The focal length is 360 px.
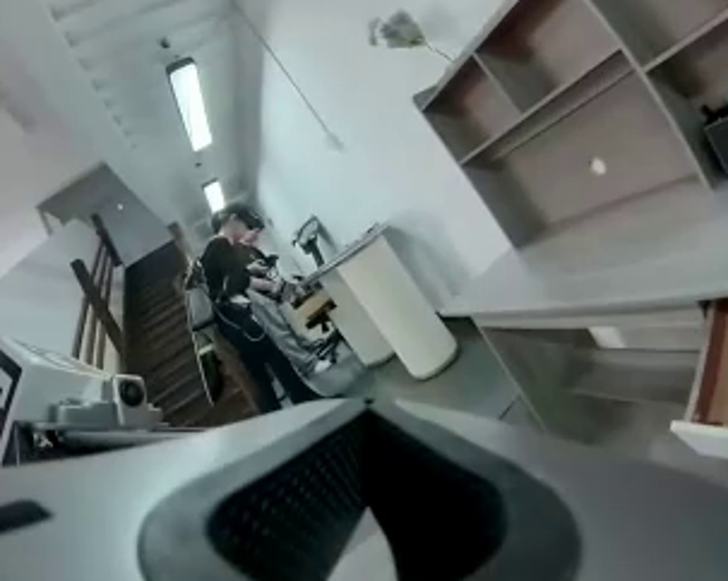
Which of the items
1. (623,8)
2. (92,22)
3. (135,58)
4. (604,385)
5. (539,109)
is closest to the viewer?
(623,8)

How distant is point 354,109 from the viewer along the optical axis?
1093mm

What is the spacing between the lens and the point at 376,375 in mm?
1508

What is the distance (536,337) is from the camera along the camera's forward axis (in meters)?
0.683

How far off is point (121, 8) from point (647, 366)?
1.909 m

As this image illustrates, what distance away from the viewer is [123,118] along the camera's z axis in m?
1.598

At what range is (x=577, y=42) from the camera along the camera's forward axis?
0.412 metres

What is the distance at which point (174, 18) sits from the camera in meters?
1.178

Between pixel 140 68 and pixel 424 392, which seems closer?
pixel 424 392

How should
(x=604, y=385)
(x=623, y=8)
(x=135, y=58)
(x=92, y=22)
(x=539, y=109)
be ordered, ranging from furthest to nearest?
(x=135, y=58)
(x=92, y=22)
(x=604, y=385)
(x=539, y=109)
(x=623, y=8)

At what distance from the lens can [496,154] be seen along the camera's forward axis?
67.0 centimetres

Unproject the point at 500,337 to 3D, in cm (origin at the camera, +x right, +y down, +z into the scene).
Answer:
(25.5, 9.2, 66.3)

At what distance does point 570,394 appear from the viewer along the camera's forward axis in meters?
0.698

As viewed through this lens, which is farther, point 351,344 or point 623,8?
point 351,344

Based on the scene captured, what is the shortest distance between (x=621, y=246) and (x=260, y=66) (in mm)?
1703

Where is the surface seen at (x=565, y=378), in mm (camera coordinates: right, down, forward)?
(411, 191, 697)

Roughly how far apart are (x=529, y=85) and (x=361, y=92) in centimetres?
62.6

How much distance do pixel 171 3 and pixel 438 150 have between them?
50.66 inches

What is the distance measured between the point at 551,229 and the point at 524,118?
10.16 inches

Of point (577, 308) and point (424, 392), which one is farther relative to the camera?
point (424, 392)

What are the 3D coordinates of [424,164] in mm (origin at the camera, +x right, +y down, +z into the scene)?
(172, -357, 981)

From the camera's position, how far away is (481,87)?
0.602 metres

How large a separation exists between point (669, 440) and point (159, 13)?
6.844 ft
